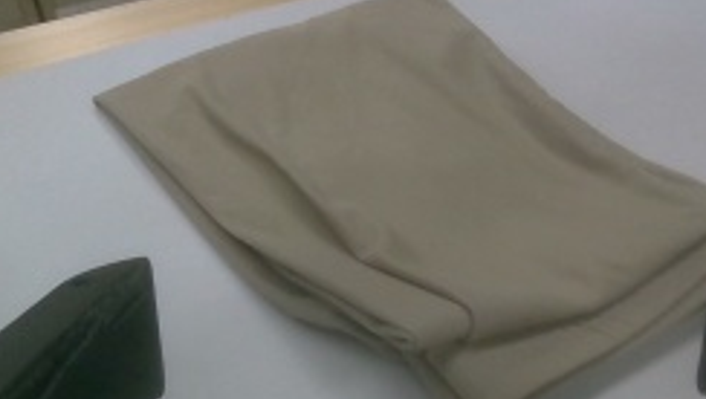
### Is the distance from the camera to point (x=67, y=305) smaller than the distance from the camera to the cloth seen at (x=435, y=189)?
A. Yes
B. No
A.

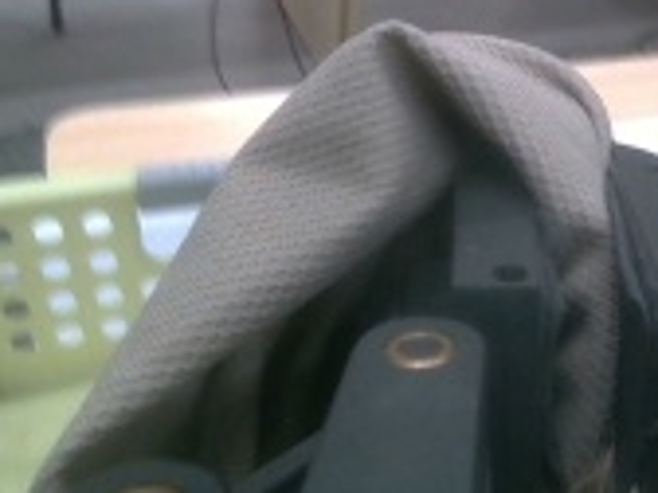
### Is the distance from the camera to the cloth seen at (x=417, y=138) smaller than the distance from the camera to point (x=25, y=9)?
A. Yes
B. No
A.

